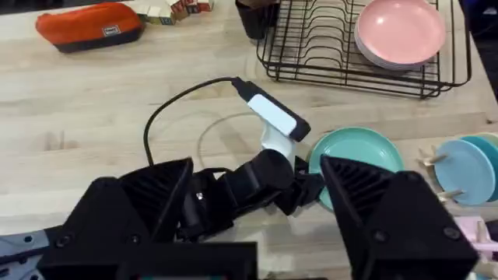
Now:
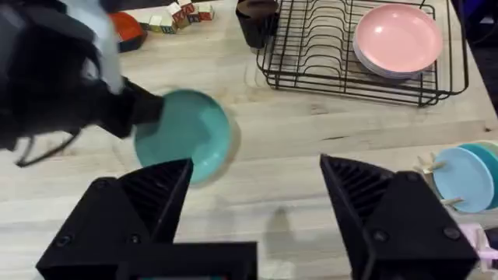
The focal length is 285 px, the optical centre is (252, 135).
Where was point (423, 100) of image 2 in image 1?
[425, 92]
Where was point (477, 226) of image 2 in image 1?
[478, 219]
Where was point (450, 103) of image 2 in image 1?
[452, 95]
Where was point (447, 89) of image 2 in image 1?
[450, 80]
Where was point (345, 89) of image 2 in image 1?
[346, 81]
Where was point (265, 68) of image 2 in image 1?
[265, 59]
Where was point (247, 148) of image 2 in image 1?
[248, 141]
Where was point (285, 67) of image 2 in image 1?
[285, 59]
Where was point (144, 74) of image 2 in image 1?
[143, 66]
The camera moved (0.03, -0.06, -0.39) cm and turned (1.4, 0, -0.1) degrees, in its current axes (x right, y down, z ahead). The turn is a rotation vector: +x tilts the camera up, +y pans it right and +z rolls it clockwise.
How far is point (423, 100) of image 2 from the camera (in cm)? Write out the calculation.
Match in image 1: (425, 92)
Lens distortion: small
With the camera's turn undone = (425, 92) rotated by (-1.4, 0, 0.1) degrees = (424, 99)
Disparity in x = 424 - 423 = 1 px, too small to triangulate
Depth by eye ~ 61.8 cm
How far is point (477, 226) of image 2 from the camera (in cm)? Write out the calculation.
Match in image 1: (478, 219)
Lens distortion: small
With the camera's turn undone = (478, 219) rotated by (-1.4, 0, 0.1) degrees = (480, 227)
Disparity in x = 480 - 477 = 3 px, too small to triangulate
Depth by eye ~ 37.8 cm
